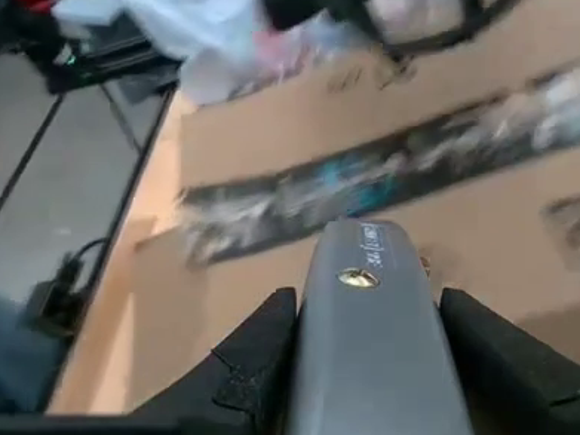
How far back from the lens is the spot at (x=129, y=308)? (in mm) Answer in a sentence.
The distance from the camera to the spot at (x=129, y=308) comes out to 493 mm.
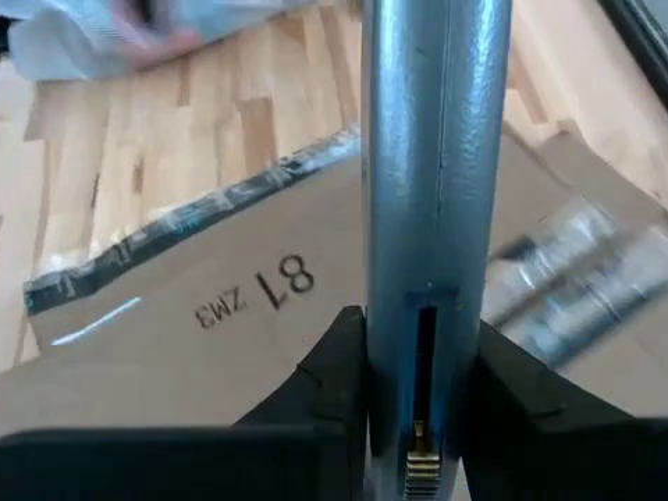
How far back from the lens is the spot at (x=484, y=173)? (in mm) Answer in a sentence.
The distance from the camera to the spot at (x=484, y=173) comes out to 61 mm.
